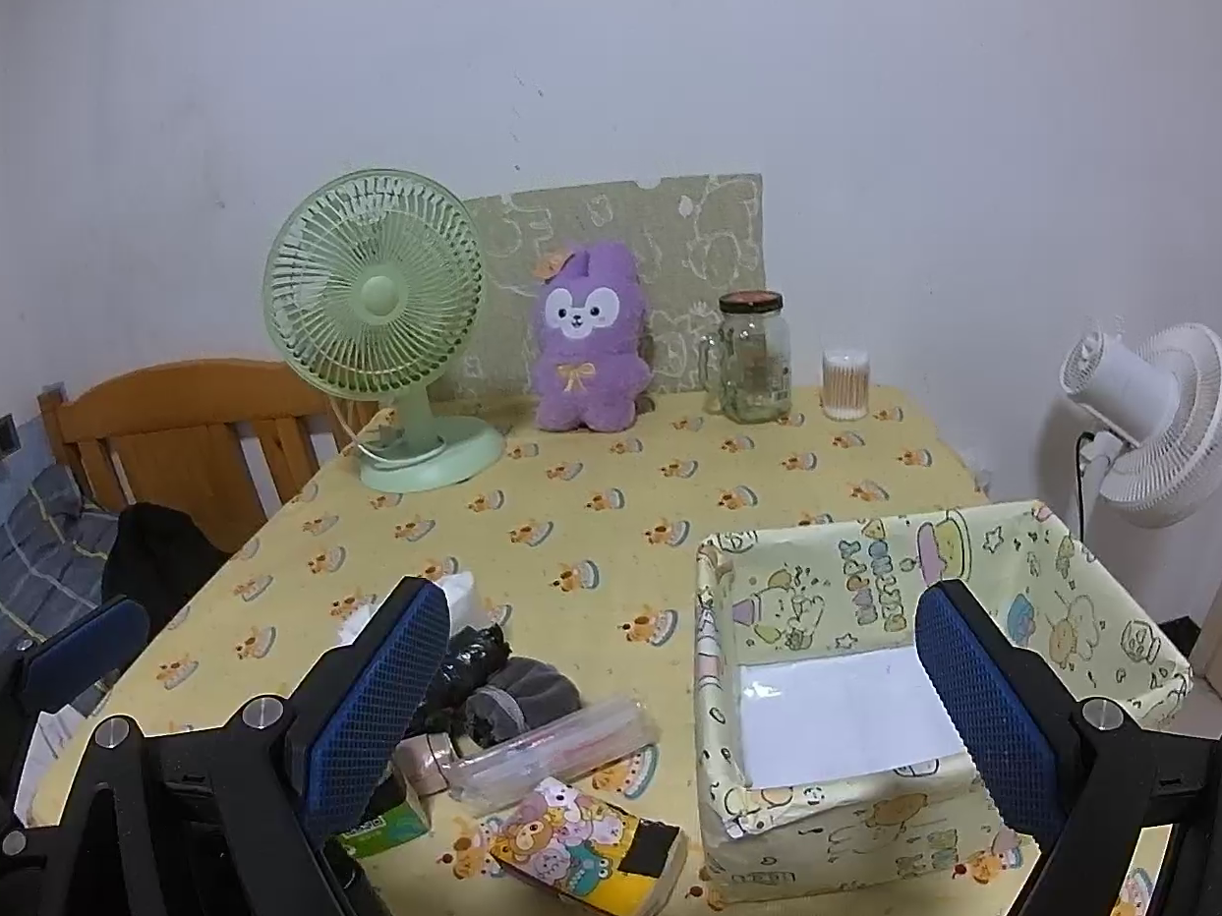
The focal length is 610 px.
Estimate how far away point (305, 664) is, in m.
0.34
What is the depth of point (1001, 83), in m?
0.64
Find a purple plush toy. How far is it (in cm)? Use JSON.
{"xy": [589, 372], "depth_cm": 66.9}
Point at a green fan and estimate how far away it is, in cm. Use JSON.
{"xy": [377, 265], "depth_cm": 46.6}
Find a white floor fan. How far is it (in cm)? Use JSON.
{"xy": [1168, 403], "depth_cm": 58.7}
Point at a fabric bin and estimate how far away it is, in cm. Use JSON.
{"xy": [802, 594], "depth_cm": 30.1}
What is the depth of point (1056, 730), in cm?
6.3
